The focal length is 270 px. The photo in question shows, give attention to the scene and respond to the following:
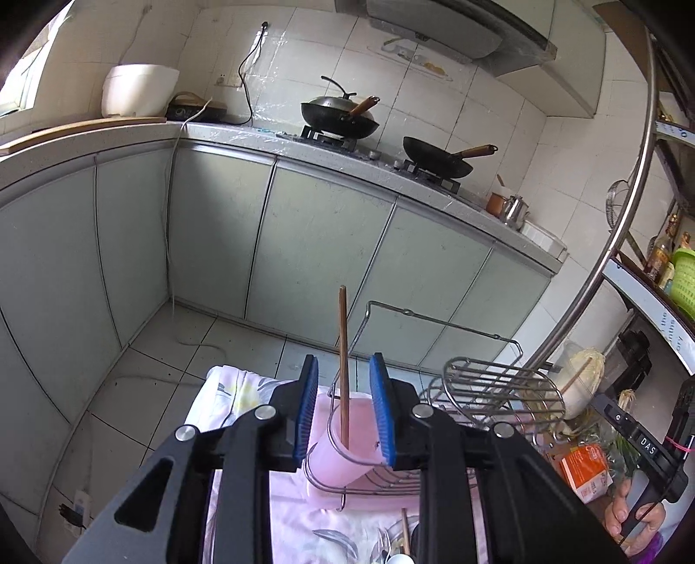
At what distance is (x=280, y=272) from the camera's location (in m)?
0.918

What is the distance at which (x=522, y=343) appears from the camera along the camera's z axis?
986mm

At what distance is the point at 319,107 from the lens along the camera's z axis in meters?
0.784

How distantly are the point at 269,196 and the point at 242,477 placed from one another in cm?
83.1

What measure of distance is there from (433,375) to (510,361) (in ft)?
1.256

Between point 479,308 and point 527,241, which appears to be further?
point 479,308

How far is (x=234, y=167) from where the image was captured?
715mm

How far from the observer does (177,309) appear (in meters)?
1.002

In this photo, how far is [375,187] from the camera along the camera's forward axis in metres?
0.754

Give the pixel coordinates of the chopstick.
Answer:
(343, 360)

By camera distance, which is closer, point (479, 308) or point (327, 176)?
point (327, 176)

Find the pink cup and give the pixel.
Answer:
(349, 454)

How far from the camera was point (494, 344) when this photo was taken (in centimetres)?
109.1

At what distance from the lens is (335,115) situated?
2.552 feet

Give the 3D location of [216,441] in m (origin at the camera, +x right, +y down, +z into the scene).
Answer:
(-0.040, 0.046, 0.067)

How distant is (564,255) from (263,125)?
150.5 cm

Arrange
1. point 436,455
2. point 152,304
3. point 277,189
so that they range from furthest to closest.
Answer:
point 152,304
point 277,189
point 436,455

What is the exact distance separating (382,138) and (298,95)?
18.54 inches

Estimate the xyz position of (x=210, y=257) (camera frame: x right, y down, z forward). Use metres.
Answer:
(-0.499, -0.136, 0.888)
